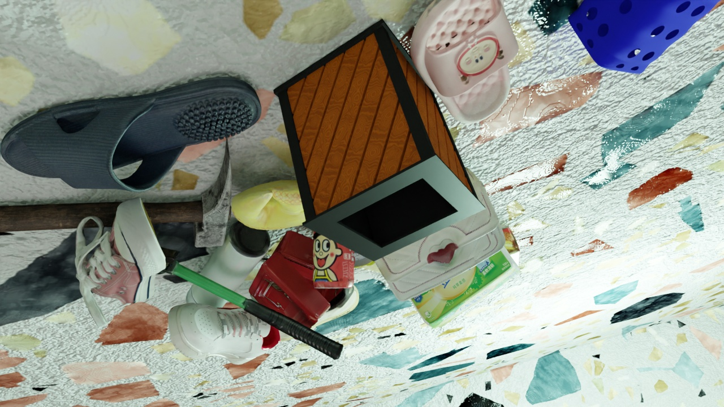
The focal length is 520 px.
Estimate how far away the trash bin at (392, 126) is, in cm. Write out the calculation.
Opposite edges: (321, 57), (409, 244)
True size parallel to the image plane: about 22.0 cm
Size in pixels = sqrt((409 - 321)^2 + (244 - 57)^2) = 207 px
Distance = focal length * true size / size in pixels = 520 * 22.0 / 207 = 55.3 cm
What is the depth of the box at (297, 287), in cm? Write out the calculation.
Opposite edges: (274, 250), (352, 309)
True size parallel to the image plane: about 16.1 cm
Size in pixels = sqrt((352 - 274)^2 + (309 - 250)^2) = 98 px
Distance = focal length * true size / size in pixels = 520 * 16.1 / 98 = 85.4 cm
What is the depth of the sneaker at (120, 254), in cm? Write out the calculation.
Opposite edges: (94, 216), (131, 303)
True size parallel to the image plane: about 11.4 cm
Size in pixels = sqrt((131 - 94)^2 + (303 - 216)^2) = 95 px
Distance = focal length * true size / size in pixels = 520 * 11.4 / 95 = 62.4 cm
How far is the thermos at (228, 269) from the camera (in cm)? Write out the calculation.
Opposite edges: (255, 229), (202, 304)
True size parallel to the image plane: about 14.8 cm
Size in pixels = sqrt((255 - 202)^2 + (304 - 229)^2) = 92 px
Distance = focal length * true size / size in pixels = 520 * 14.8 / 92 = 83.7 cm
